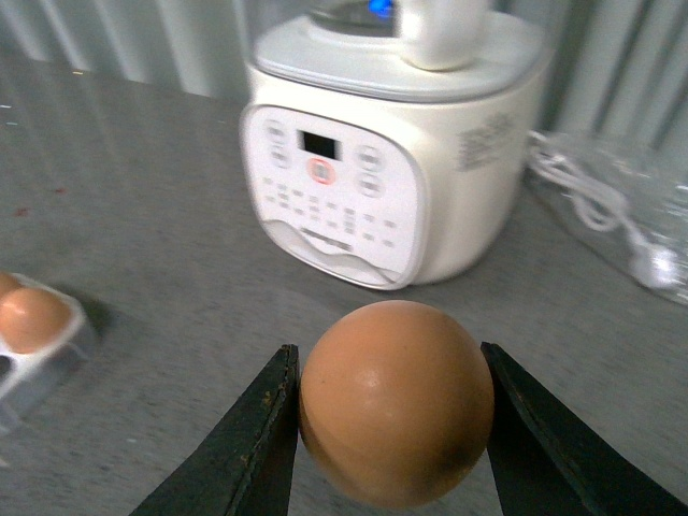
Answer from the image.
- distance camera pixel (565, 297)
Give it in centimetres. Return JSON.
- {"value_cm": 34.8}
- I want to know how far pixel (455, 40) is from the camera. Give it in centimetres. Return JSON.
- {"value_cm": 23.1}
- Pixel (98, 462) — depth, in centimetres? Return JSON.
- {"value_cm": 26.2}
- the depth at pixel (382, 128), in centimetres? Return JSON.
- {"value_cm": 24.3}
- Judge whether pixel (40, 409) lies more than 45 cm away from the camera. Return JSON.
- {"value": false}
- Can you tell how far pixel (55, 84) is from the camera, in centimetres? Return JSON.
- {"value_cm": 77.1}
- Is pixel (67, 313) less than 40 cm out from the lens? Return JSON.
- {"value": true}
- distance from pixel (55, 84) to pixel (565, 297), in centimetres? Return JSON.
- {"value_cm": 89.7}
